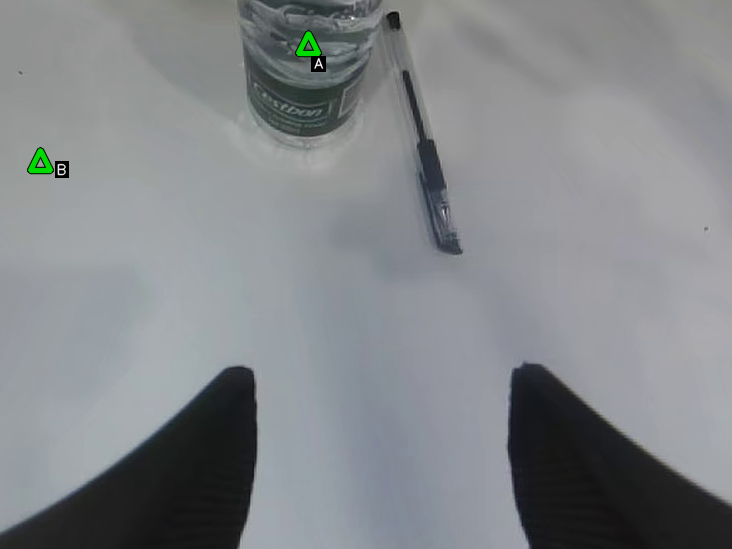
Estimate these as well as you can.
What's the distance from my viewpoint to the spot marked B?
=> 32.4 centimetres.
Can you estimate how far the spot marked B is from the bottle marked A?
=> 17.2 centimetres.
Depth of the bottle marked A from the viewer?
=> 24.2 centimetres.
